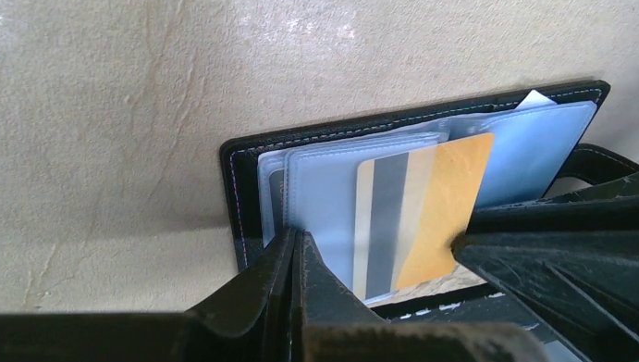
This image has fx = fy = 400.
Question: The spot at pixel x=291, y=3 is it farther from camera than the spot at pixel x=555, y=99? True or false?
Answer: false

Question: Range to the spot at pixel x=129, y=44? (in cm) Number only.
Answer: 9.3

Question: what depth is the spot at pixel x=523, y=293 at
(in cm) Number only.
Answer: 17.5

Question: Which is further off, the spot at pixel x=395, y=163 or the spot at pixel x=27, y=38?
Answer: spot at pixel x=395, y=163

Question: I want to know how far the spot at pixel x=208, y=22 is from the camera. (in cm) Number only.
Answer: 9.6

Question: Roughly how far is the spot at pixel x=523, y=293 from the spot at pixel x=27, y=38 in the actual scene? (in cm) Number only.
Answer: 19.6

